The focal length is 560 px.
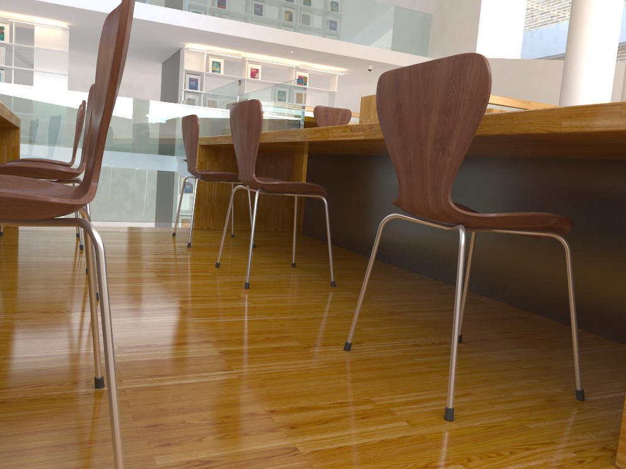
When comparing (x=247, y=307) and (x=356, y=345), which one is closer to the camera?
(x=356, y=345)

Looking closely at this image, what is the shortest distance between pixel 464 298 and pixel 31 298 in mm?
1279

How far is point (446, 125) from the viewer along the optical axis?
3.62 feet

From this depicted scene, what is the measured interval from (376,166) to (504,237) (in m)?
1.01

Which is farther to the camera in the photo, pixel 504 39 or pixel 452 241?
pixel 504 39

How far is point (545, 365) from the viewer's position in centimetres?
143

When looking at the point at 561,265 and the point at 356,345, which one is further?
the point at 561,265

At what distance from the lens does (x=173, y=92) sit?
32.8 feet

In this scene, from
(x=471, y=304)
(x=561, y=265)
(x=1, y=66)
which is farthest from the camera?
(x=1, y=66)

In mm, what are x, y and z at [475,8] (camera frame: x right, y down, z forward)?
(2557, -3564, 8760)

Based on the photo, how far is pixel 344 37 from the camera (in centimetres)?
912

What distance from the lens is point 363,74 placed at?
10.6 meters

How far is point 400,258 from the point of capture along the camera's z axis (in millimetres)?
2781

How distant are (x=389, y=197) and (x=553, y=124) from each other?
6.00ft

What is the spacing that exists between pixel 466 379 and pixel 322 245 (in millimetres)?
2165

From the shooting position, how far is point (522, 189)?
6.80ft

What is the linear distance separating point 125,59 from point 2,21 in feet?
29.3

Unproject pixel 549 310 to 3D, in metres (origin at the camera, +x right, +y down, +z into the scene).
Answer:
(0.83, 0.27, 1.95)

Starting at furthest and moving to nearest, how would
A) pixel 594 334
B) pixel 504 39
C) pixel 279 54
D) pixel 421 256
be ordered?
pixel 279 54 > pixel 504 39 > pixel 421 256 > pixel 594 334

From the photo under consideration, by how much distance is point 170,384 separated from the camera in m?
1.13

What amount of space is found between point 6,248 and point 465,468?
229 centimetres

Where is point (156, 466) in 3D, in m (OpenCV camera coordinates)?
(-0.23, 0.34, 0.82)

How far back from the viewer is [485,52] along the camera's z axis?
8802mm
